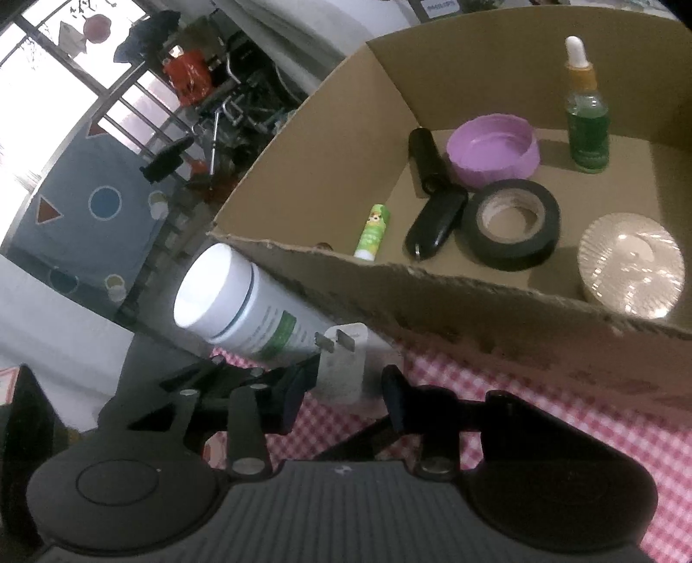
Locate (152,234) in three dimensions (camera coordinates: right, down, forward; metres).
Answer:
(-1.225, -0.391, 1.786)

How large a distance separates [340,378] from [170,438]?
0.09 m

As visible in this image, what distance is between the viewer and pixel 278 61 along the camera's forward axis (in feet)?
3.32

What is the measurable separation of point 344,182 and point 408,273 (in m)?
0.17

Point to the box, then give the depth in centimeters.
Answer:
(475, 303), 8.4 centimeters

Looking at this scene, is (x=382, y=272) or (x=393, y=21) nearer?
(x=382, y=272)

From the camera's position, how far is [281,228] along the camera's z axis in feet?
0.66

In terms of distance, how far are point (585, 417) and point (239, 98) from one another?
1608 millimetres

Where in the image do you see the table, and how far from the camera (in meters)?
(577,413), 0.125 meters

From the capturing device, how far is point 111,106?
53.61 inches

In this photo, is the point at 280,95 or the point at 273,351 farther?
the point at 280,95

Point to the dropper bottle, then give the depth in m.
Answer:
(586, 113), 0.134 m

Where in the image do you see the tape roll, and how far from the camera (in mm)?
(510, 225), 192 mm

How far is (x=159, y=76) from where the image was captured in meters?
1.49

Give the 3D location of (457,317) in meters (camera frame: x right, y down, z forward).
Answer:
(0.038, 0.007, 0.103)

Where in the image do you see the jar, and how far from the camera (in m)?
[242, 303], 0.159 m

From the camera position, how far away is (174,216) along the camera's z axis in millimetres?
1885

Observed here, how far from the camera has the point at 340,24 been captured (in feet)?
2.71

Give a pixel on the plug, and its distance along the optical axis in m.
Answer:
(341, 368), 0.139 m

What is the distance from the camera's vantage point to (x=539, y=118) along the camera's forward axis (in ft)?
0.66

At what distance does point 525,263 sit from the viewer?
0.17 m

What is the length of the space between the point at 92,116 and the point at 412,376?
87.57 inches

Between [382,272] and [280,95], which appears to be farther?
[280,95]
